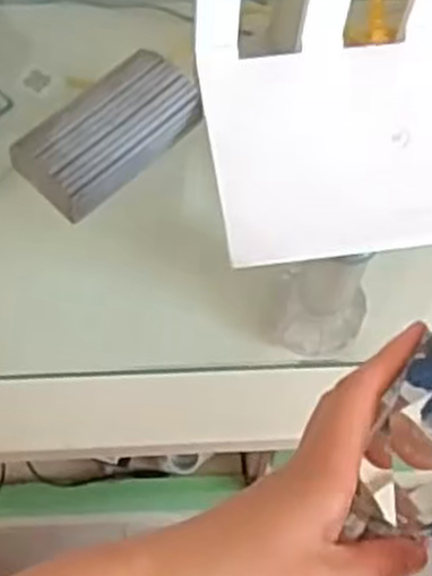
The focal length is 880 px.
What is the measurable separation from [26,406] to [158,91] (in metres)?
0.292

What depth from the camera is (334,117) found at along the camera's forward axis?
0.548 m

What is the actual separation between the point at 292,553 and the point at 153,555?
54 mm

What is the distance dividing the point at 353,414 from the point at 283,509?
0.051 meters

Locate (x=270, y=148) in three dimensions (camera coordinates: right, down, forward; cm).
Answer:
(3.3, -8.2, 53.5)

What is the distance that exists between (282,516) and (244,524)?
1.5cm

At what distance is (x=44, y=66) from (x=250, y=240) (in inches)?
10.65

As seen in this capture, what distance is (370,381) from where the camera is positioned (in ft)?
1.225

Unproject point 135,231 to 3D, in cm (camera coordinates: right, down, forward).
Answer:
(-6.2, -4.2, 67.5)

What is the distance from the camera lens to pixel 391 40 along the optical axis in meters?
0.578

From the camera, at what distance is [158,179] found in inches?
26.04

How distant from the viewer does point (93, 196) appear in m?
0.517

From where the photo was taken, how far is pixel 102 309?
2.261 ft

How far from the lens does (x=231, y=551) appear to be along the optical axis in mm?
335

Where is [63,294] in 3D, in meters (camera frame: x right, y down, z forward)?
(-0.118, 0.006, 0.683)

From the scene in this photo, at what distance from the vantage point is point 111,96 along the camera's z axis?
20.80 inches

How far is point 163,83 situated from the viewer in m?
0.534
